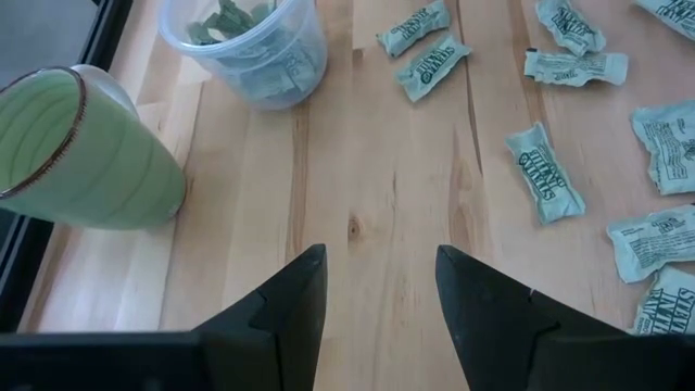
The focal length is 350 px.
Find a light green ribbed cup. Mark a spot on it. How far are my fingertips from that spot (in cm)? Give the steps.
Where the fingertips would meet: pixel (383, 261), depth ≈ 11.0 cm
Light green ribbed cup: pixel (92, 175), depth ≈ 19.8 cm
Forward = object depth - fingertip depth = 19.8 - 11.0 = 8.8 cm
Right of the fingertips ≈ -15.7 cm
Down from the fingertips ≈ -3.3 cm
Distance = √(forward² + right² + down²) = √(8.8² + (-15.7)² + (-3.3)²) = 18.3 cm
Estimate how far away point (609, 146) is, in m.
0.206
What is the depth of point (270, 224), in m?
0.250
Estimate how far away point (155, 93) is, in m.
0.337
